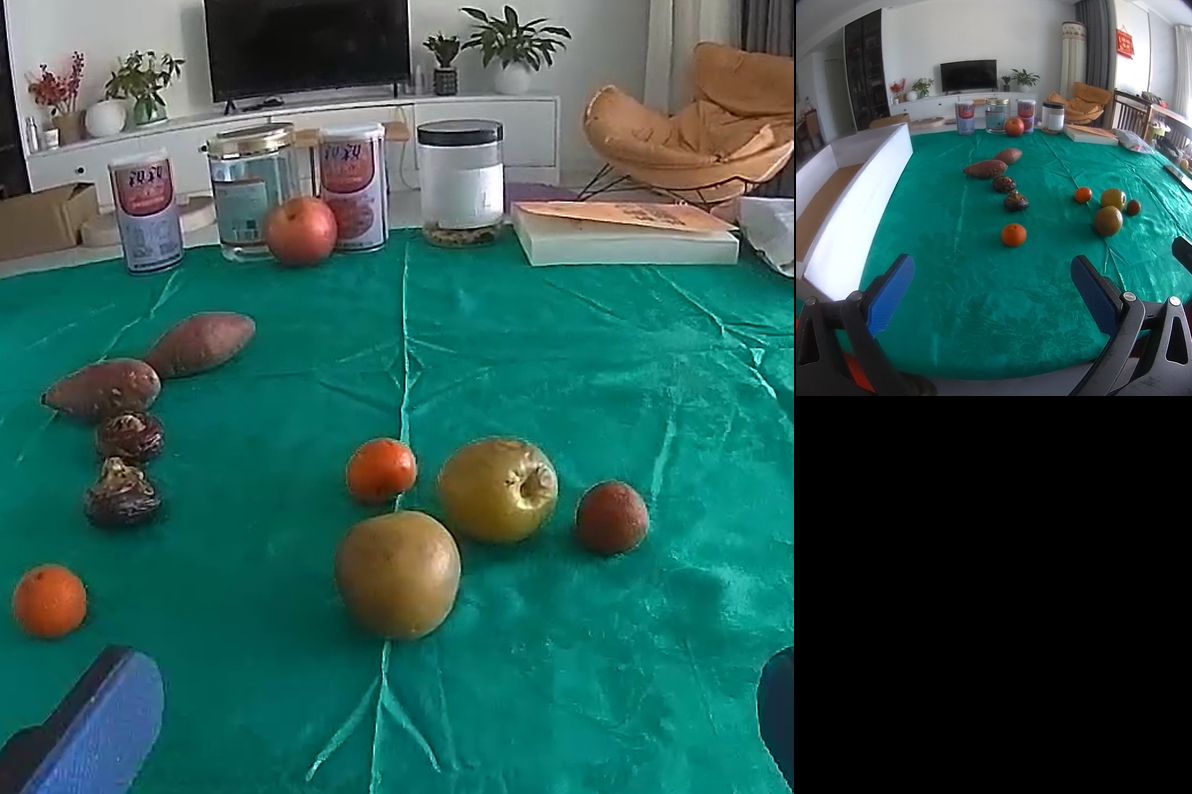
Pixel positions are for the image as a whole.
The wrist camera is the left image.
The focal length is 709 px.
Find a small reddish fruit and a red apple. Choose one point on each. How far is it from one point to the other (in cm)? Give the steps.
Small reddish fruit: pixel (609, 517), depth ≈ 29.6 cm
Red apple: pixel (301, 230), depth ≈ 59.9 cm
Gap across the image ≈ 30.2 cm
Depth gap = 59.9 - 29.6 = 30.3 cm
Straight-line distance = √(gap across the image² + depth gap²) = √(30.2² + 30.3²) = 42.8 cm
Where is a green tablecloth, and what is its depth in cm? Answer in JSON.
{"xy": [561, 371], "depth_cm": 44.5}
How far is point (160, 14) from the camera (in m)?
2.442
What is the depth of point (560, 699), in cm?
24.3
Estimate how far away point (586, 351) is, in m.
0.466
